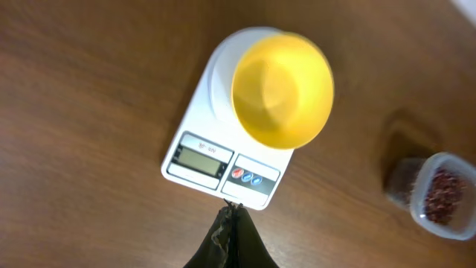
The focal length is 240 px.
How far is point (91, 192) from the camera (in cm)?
27.5
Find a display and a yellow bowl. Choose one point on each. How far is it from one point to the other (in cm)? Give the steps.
Display: pixel (192, 159), depth: about 29.1 cm
Yellow bowl: pixel (283, 83), depth: about 29.4 cm
Offset in the image plane: about 14.4 cm
Depth offset = 29.4 - 29.1 = 0.3 cm
Straight-line distance = sqrt(offset in the image plane^2 + depth offset^2) = sqrt(14.4^2 + 0.3^2) = 14.4 cm
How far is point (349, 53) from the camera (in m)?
0.376
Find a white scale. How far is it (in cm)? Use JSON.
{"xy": [217, 161], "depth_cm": 30.0}
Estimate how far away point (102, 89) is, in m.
0.269
